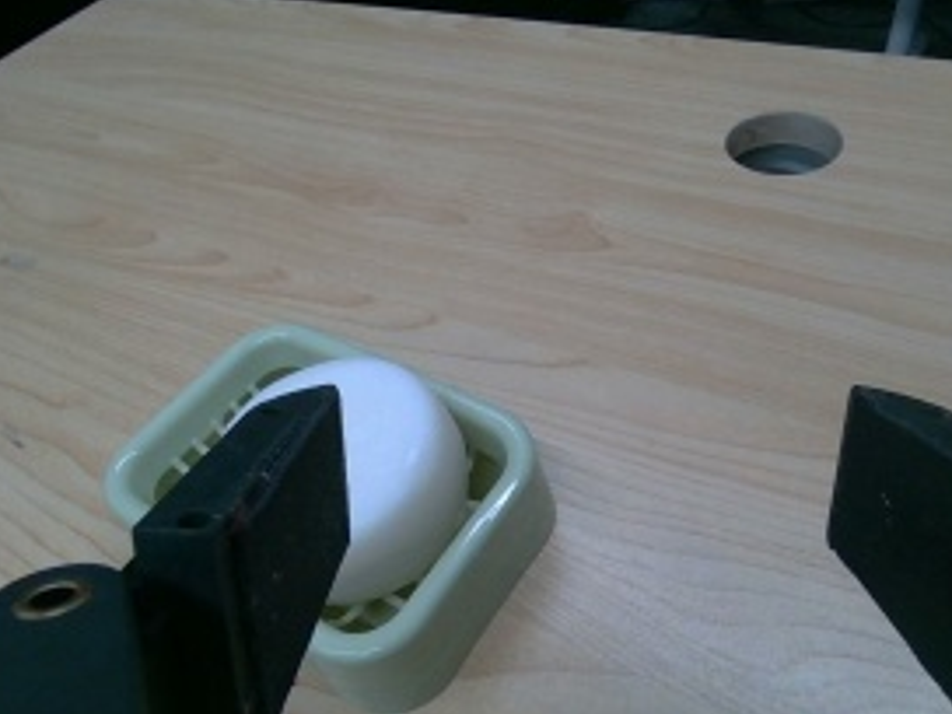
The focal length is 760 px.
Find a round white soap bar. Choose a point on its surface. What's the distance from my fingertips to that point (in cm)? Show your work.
Where the fingertips would meet: pixel (587, 453), depth ≈ 11.2 cm
Round white soap bar: pixel (400, 435), depth ≈ 19.3 cm
Forward = object depth − fingertip depth = 19.3 − 11.2 = 8.1 cm
Right of the fingertips ≈ -4.1 cm
Down from the fingertips ≈ 0.0 cm
Distance = √(forward² + right² + down²) = √(8.1² + (-4.1)² + 0.0²) = 9.1 cm
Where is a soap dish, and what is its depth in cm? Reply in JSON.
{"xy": [390, 645], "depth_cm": 18.1}
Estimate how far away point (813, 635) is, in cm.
20.0
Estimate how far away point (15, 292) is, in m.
0.358
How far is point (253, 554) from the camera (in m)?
0.072
